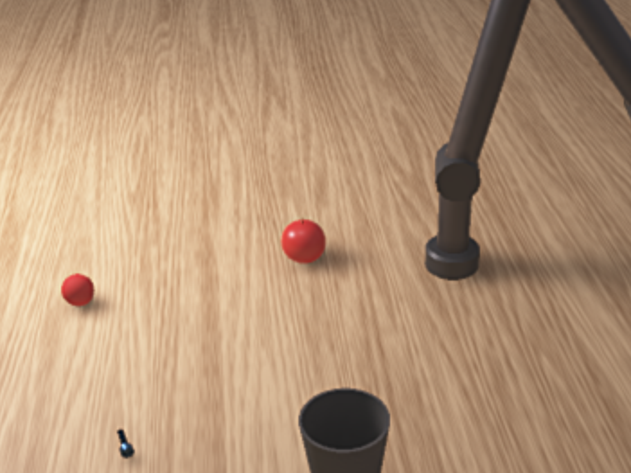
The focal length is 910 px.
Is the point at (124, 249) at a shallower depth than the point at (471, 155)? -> no
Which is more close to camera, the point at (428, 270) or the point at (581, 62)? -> the point at (428, 270)
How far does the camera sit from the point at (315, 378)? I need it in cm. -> ~105.9 cm
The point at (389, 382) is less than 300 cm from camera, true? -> yes
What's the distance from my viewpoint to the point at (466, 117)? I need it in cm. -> ~110.6 cm
